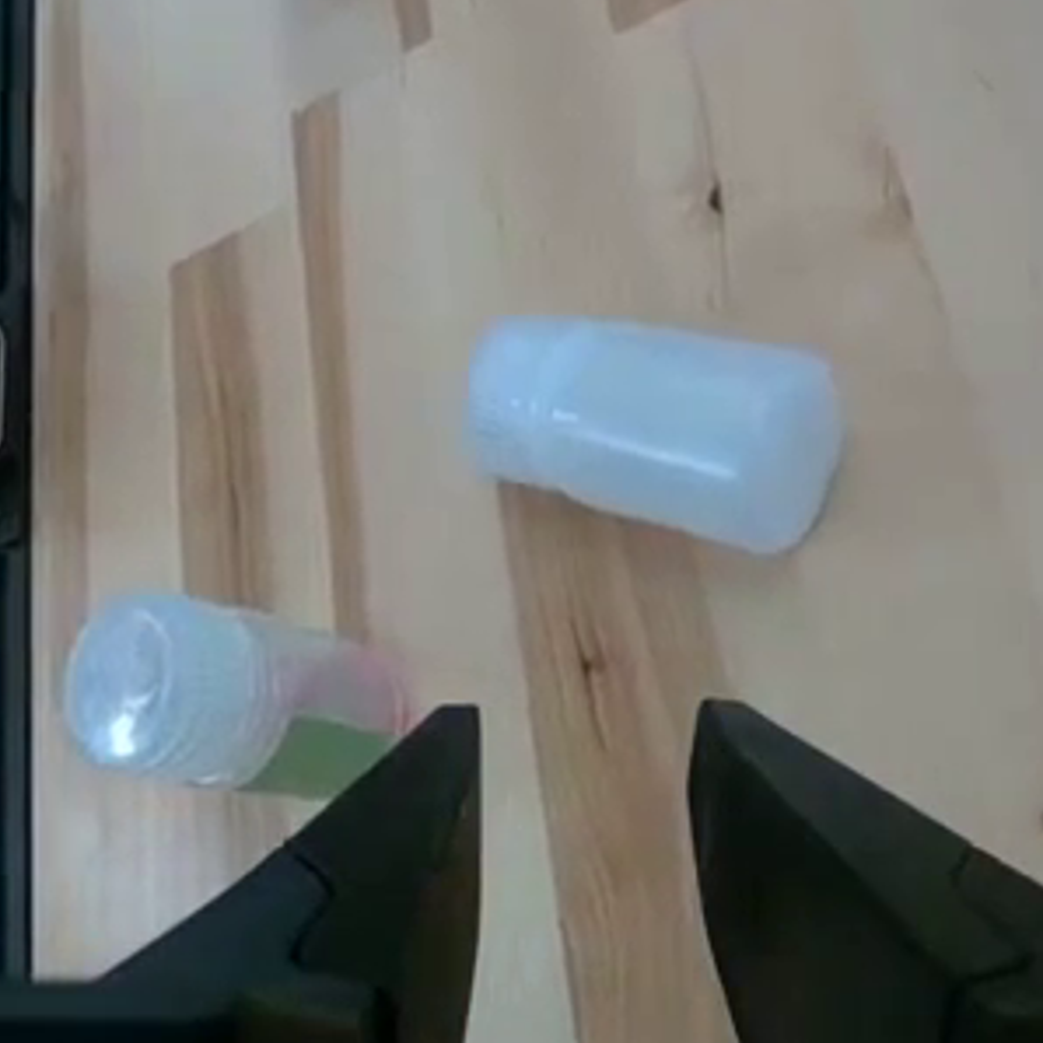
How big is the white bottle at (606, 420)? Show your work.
Real size ≈ 6.4 cm
Edge pixels: (471, 396), (836, 462)
Size in the image = sqrt((836 - 471)^2 + (462 - 396)^2) = 371 px
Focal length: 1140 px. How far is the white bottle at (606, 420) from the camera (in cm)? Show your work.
Depth = focal length * real size / size in the image = 1140 * 6.4 / 371 = 19.7 cm
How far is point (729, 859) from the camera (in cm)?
9.1
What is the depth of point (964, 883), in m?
0.068
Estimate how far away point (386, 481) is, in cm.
24.8
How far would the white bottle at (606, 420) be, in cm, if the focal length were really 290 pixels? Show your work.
Depth = focal length * real size / size in the image = 290 * 6.4 / 371 = 5.0 cm
